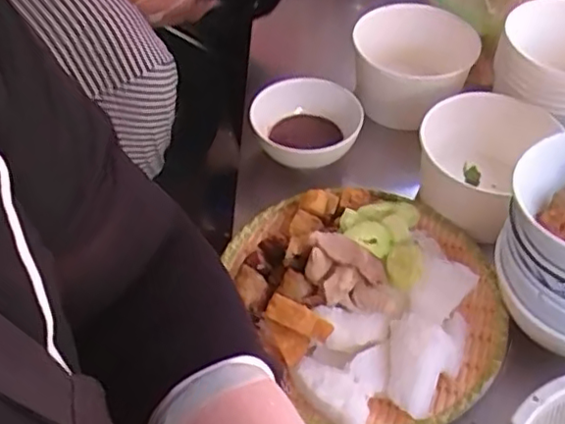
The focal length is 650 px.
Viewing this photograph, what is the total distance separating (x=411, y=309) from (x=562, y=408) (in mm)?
126

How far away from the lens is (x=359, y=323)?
1.677 ft

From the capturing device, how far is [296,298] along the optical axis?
517 mm

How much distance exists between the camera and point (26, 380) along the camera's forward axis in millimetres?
218

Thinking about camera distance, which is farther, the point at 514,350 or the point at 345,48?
the point at 345,48

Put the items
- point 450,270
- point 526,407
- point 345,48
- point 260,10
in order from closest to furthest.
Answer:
point 526,407, point 450,270, point 260,10, point 345,48

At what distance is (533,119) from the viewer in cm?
61.6

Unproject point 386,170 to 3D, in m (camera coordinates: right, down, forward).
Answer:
(0.121, -0.048, 0.747)

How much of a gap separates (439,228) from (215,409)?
0.37m

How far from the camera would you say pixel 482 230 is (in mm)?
611

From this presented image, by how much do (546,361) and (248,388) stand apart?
329 millimetres

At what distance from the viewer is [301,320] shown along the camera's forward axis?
0.50 metres

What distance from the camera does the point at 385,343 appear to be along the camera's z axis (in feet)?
1.63

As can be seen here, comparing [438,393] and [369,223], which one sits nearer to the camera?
[438,393]

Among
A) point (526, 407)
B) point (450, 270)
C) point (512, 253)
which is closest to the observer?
point (526, 407)

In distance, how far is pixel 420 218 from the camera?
0.58 m

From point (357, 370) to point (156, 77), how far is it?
1.098 ft

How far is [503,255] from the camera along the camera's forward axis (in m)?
0.52

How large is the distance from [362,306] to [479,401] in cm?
11.6

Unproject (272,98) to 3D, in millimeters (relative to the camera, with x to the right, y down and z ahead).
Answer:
(-11, -123, 703)

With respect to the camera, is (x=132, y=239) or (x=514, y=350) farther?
(x=514, y=350)

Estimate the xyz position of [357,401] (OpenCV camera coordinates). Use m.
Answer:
(0.056, 0.142, 0.482)

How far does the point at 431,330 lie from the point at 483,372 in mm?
58
